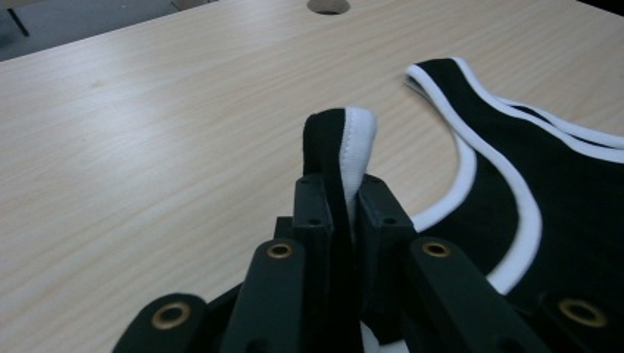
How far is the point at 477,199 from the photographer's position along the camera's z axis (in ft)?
0.65

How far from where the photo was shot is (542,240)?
0.590 feet

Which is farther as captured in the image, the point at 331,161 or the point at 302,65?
the point at 302,65

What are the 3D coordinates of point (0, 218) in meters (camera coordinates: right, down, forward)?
(-0.183, 0.025, 0.187)

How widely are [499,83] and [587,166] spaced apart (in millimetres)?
101

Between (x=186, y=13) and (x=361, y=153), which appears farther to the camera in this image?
(x=186, y=13)

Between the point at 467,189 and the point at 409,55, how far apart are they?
15.9cm

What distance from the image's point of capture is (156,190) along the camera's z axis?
0.20 meters

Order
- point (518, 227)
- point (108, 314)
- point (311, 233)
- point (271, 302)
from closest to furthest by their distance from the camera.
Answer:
point (271, 302), point (311, 233), point (108, 314), point (518, 227)

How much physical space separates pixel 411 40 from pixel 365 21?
0.06 meters

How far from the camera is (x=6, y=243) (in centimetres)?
17.8

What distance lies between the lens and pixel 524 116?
23.9 centimetres

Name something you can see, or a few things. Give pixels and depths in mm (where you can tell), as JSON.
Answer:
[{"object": "tabletop", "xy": [147, 147], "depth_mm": 224}, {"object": "white-bordered neckline", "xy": [471, 169], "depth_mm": 213}, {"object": "shoulder strap", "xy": [339, 144]}]

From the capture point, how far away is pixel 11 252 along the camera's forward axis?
6.87 inches

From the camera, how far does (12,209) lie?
19.1 cm

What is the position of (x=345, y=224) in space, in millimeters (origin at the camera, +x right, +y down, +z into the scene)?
(10, 14, 93)

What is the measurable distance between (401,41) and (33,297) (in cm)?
34.1

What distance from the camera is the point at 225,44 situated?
0.31m
